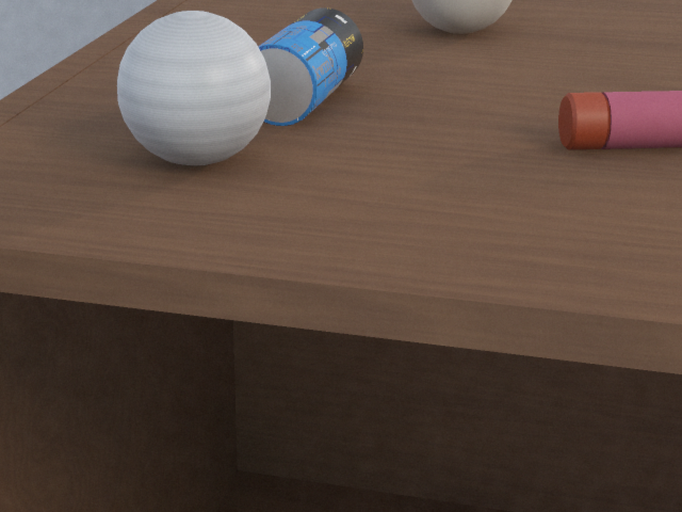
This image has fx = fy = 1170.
Q: Estimate the distance between the camera and the battery at (x=309, y=63). (in millimeters) Reply in plain English.
A: Its depth is about 352 mm.
Q: camera to pixel (x=606, y=446) distance pls
(in millimeters) Reply in plain English.
A: I'd say 627 mm.
Q: 100 mm — is the ball at (x=193, y=88) closer than that to the camera?
A: nope
Q: Give the depth of pixel (x=206, y=451) relative to the camera. (in millimeters) Reply in plain English.
A: It's 619 mm away.
